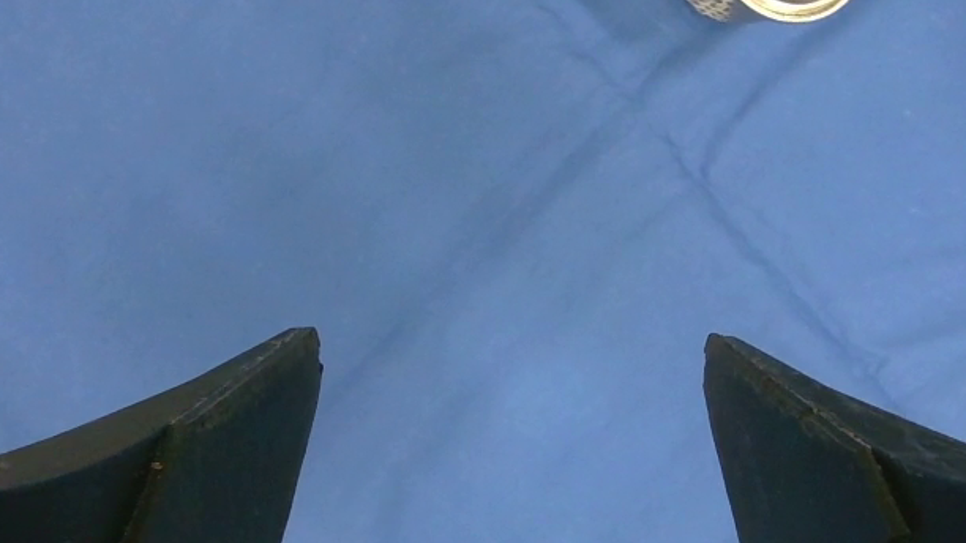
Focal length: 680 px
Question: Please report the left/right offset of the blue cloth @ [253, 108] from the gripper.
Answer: Around 0.111 m left.

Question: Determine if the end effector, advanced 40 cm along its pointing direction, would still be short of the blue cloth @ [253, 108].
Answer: No

